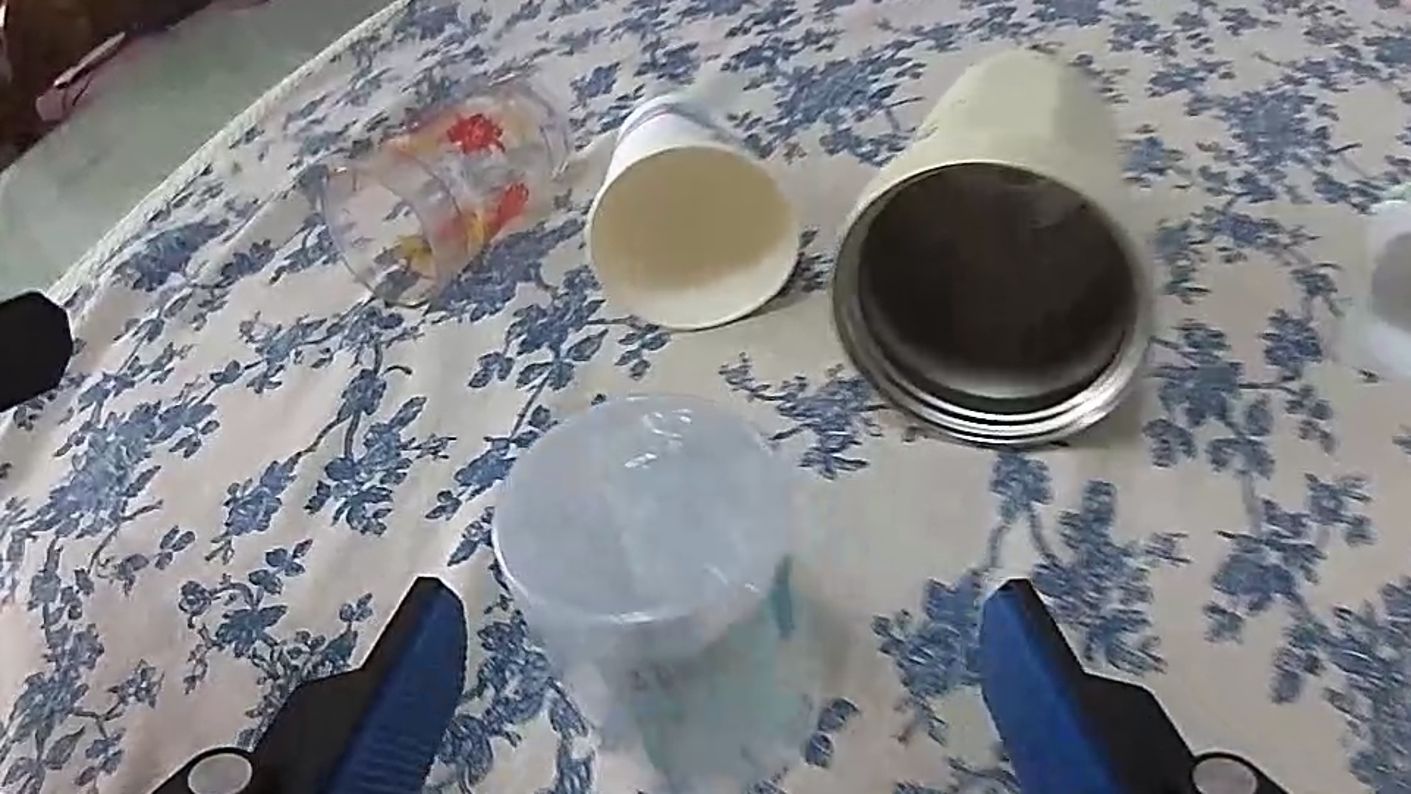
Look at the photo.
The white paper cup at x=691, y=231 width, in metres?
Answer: About 0.070 metres
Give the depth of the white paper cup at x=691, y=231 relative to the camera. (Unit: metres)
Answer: About 0.305 metres
